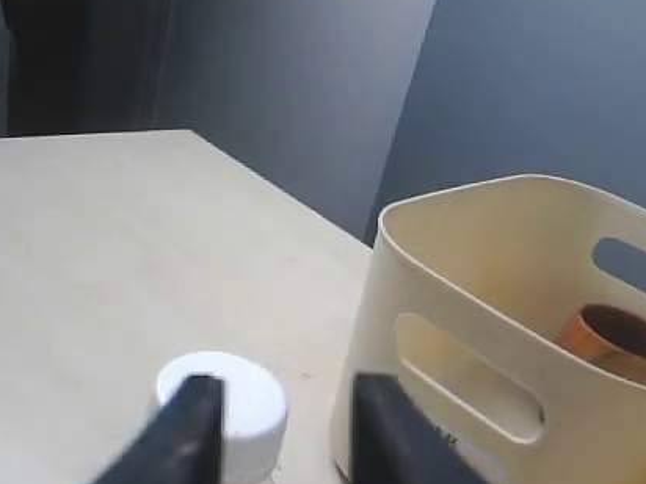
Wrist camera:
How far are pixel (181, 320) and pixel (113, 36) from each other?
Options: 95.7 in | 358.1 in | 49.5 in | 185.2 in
49.5 in
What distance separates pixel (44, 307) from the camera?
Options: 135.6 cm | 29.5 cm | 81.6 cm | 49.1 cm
49.1 cm
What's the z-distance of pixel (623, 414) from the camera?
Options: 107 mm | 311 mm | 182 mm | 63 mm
311 mm
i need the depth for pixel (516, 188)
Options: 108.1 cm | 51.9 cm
51.9 cm
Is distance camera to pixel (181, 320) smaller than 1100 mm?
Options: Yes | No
Yes
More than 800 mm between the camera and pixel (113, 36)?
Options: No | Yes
Yes
